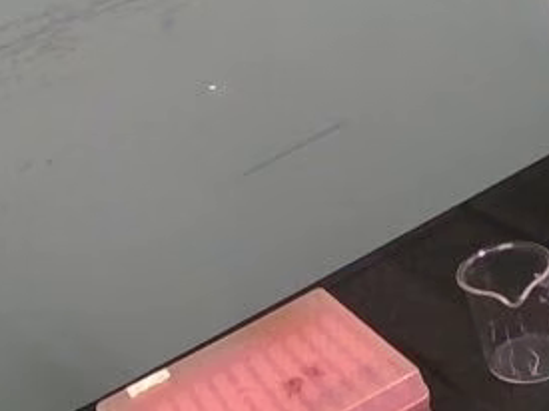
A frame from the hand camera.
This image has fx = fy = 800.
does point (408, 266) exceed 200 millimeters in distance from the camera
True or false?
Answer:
true
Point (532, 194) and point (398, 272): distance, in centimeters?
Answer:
9.1 centimeters
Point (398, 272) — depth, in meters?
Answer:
0.468 meters
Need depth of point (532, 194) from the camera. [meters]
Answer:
0.480 meters
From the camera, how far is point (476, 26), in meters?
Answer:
0.761 meters
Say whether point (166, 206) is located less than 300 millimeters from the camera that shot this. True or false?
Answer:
false
